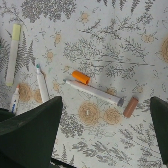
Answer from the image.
how much left or right till im lined up with the yellowish-ended pen seen at (13,54)
Measure in mm.
187 millimeters to the left to line up with the yellowish-ended pen seen at (13,54).
What is the remaining forward travel for the fingers to reach the yellowish-ended pen seen at (13,54), in mm?
Approximately 160 millimeters.
Which way is the brown cap seen at (130,106) from the fingertips, left or right, and how far, in mm?
37 millimeters to the right, more or less.
quick check: the grey-tipped pen seen at (94,93) left or right of the tool tip
Left!
Check the distance from my fingertips to the orange cap seen at (81,77). Measure in mm.
I'd put it at 127 millimeters.
